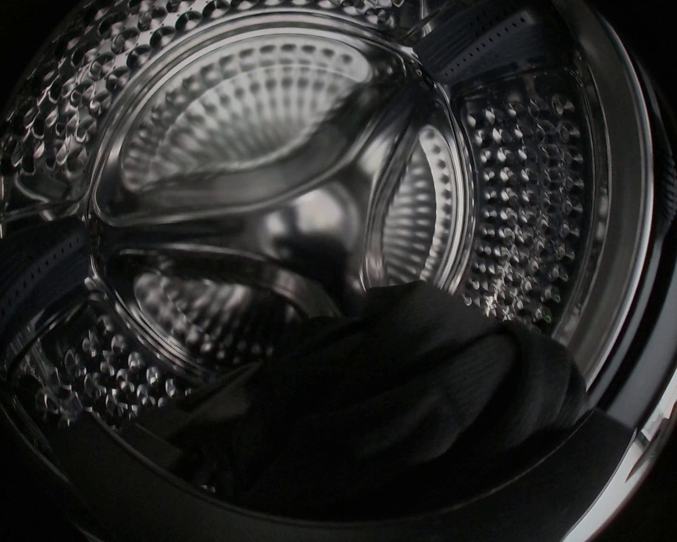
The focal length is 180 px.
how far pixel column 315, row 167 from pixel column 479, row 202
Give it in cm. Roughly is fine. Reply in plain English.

It comes to 25 centimetres.

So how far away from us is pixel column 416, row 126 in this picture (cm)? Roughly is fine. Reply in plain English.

Estimated at 17 centimetres.

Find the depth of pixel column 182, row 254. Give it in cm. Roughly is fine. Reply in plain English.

14 centimetres, roughly.

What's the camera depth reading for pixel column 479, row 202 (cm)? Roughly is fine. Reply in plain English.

About 22 centimetres.

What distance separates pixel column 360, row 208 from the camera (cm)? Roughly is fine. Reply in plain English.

Around 16 centimetres.

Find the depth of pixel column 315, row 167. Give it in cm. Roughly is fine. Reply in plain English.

14 centimetres, roughly.

